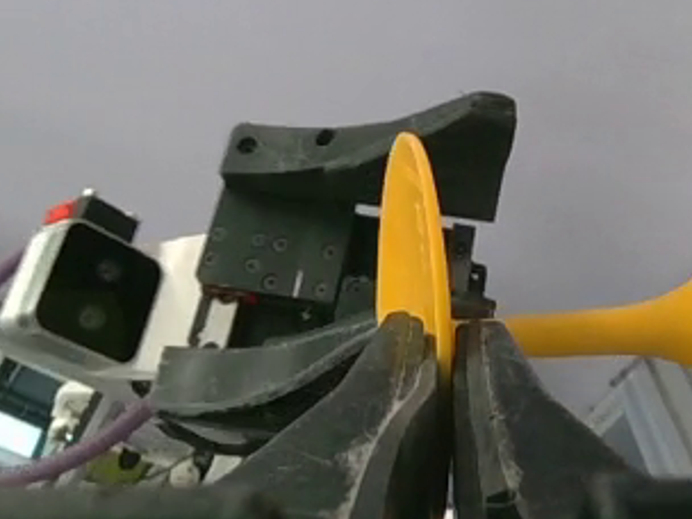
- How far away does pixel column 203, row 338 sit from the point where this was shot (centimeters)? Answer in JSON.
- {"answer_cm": 31.3}
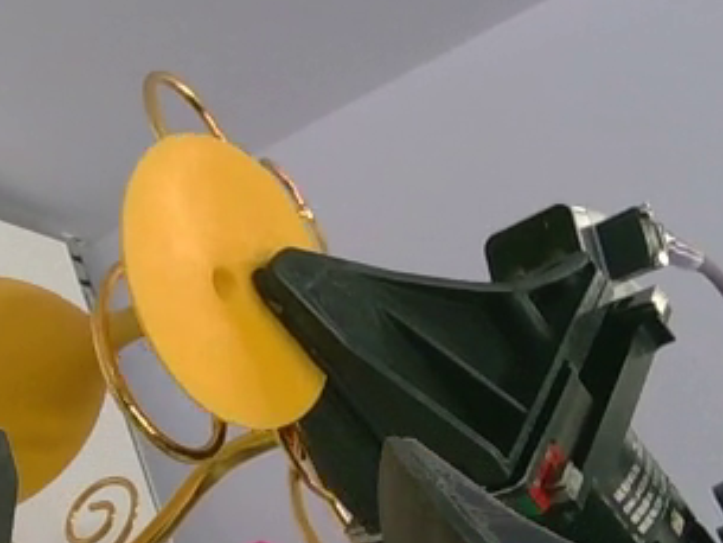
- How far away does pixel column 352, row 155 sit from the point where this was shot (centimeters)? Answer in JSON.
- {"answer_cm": 94.9}
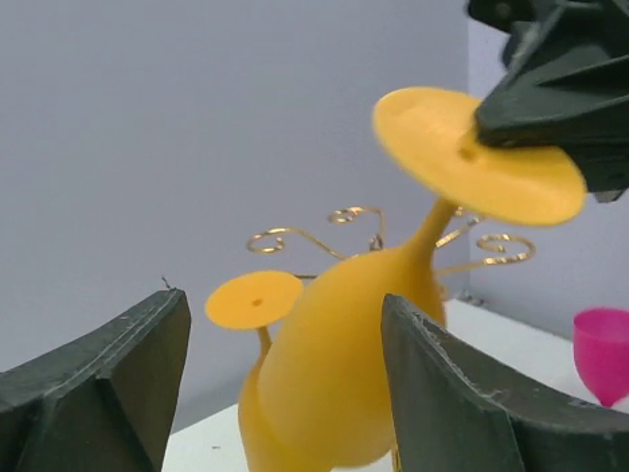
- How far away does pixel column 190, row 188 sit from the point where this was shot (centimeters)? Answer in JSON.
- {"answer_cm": 73.2}
